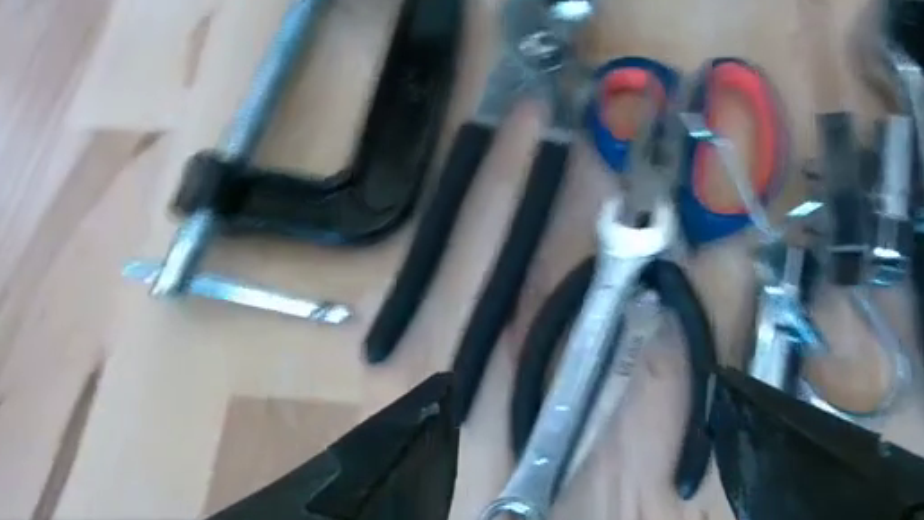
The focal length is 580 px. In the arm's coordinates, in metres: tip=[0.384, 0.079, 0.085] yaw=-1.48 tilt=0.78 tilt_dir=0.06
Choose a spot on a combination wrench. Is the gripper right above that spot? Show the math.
Combination wrench: pixel (578, 411)
Where the gripper would land: (549, 466)
Offset right in the image ~ 0.010 m
Offset up in the image ~ 0.017 m
Image right, in the arm's axes = (cos(yaw), sin(yaw)) = (cos(-1.48), sin(-1.48)) = (0.091, -0.996)
Image up, in the arm's axes = (-sin(yaw), cos(yaw)) = (0.996, 0.091)
Move = offset right * image right + offset up * image up = 0.010 * (0.091, -0.996) + 0.017 * (0.996, 0.091) = (0.018, -0.008) m
Goal = tip + move = (0.384, 0.079) + (0.018, -0.008) = (0.402, 0.071) m
Length of the move = sqrt(0.018**2 + (-0.008)**2) = 0.01970 m
Lined up (within 0.02 m)? 0.01970 < 0.02, so yes
